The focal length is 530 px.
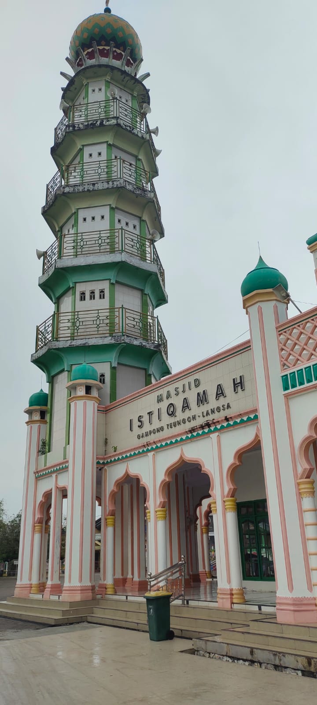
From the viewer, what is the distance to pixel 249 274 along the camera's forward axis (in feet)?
34.5

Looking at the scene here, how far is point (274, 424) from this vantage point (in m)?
9.34

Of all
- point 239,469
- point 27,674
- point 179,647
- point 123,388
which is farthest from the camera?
point 123,388

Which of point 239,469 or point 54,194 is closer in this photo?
point 239,469

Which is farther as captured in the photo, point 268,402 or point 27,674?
point 268,402

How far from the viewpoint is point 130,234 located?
68.5ft

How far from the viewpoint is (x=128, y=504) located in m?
18.4

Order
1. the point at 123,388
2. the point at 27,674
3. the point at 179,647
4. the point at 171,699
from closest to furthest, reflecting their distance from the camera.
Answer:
the point at 171,699 → the point at 27,674 → the point at 179,647 → the point at 123,388

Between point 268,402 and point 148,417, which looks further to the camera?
point 148,417

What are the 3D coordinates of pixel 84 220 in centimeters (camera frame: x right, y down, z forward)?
(-290, -518, 2086)

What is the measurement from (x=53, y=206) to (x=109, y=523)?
1274 cm

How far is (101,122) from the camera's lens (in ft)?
69.7

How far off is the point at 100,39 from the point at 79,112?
3760 millimetres

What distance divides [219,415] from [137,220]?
11968mm

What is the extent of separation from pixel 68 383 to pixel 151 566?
6.25m

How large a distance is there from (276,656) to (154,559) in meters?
6.59

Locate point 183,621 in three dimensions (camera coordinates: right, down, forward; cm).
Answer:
(52, 560, 1104)

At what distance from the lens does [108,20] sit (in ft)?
76.3

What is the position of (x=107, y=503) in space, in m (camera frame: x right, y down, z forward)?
(-1.57, 4.65, 16.31)

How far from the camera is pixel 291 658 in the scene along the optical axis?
7.08m

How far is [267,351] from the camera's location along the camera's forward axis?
9812 mm

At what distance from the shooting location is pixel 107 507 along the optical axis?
53.4 ft

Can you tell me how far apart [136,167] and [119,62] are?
550cm
